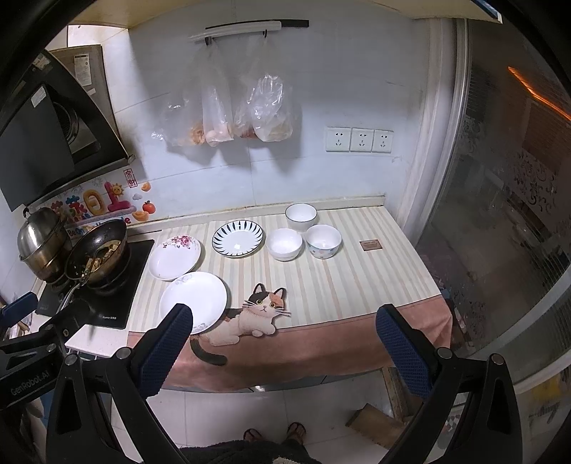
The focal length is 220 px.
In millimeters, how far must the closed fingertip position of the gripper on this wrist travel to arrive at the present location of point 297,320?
460

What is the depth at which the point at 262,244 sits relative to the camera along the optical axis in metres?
0.76

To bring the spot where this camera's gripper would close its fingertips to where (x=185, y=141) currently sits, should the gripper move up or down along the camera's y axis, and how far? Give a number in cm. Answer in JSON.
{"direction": "up", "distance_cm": 33.1}

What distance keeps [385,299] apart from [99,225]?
108.0 centimetres

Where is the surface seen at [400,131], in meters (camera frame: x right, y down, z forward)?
(0.448, -0.412, 0.686)

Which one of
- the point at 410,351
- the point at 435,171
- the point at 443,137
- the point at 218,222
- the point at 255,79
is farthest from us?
the point at 218,222

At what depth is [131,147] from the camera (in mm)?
598

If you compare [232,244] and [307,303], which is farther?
[232,244]

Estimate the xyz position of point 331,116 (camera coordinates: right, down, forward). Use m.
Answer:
(0.161, -0.409, 0.642)

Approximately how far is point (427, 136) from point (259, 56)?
593 millimetres

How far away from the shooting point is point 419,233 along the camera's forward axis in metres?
0.79

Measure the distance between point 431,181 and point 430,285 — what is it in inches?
14.80

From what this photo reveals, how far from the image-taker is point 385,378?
100.4cm

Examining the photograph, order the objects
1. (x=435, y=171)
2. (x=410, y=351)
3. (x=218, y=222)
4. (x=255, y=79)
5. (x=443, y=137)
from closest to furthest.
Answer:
(x=410, y=351), (x=255, y=79), (x=443, y=137), (x=435, y=171), (x=218, y=222)

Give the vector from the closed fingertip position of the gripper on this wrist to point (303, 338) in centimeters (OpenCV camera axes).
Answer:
(5.0, 21.3, 38.3)

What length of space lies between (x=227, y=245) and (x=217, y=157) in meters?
0.31

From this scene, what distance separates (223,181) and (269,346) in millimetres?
575

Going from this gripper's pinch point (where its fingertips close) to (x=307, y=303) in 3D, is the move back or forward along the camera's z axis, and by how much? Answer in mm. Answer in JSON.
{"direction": "forward", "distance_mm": 459}

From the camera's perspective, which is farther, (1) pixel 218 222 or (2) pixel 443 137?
(1) pixel 218 222

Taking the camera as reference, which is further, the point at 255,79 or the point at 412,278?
the point at 412,278

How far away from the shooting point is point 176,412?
88.8 centimetres

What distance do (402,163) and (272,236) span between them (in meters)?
0.61

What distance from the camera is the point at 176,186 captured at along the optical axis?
2.448 ft

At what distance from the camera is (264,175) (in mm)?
775

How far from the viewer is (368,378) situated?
3.408 ft

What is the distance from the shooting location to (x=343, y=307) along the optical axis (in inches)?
22.50

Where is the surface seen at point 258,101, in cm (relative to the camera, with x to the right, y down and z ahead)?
(-6.4, -34.7, 47.7)
